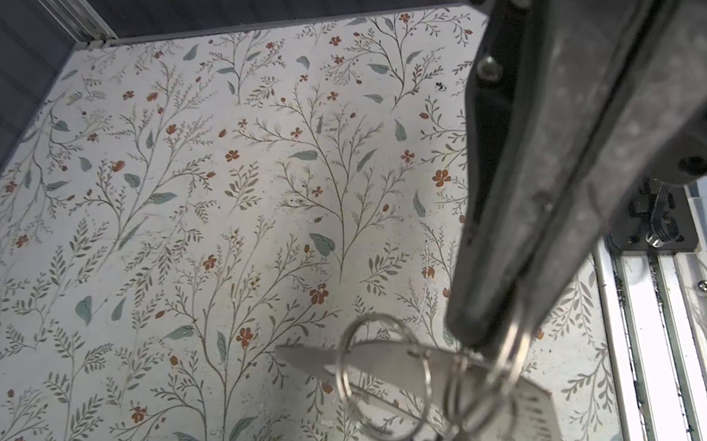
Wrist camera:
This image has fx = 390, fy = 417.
[request] Give me the depth of point <270, 326>.
1. 6.9 inches 2. 14.6 inches
[reply] 2
[request] Point <14, 366> or point <329, 424>, farther from camera?
1. point <329, 424> 2. point <14, 366>
[reply] 2
[request] Checking: how far is point <648, 312> from my camera right now?
1. 19.7 inches 2. 11.0 inches 3. 35.5 inches
[reply] 2
